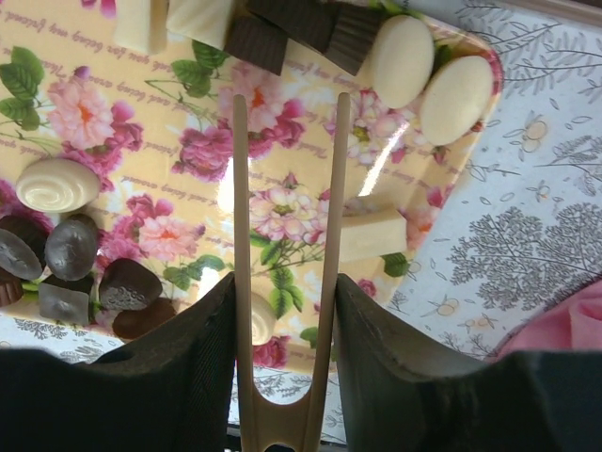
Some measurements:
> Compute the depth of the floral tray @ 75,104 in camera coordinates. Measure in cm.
The depth is 18.4cm.
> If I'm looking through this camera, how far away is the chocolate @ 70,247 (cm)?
It's about 20.0cm away.
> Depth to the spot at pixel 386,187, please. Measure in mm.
It's roughly 216mm from the lens.
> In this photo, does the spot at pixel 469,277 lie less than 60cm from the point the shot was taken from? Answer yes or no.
Yes.
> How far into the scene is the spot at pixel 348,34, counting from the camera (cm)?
Close to 16.3cm.
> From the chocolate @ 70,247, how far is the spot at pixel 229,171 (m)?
The distance is about 0.089m.
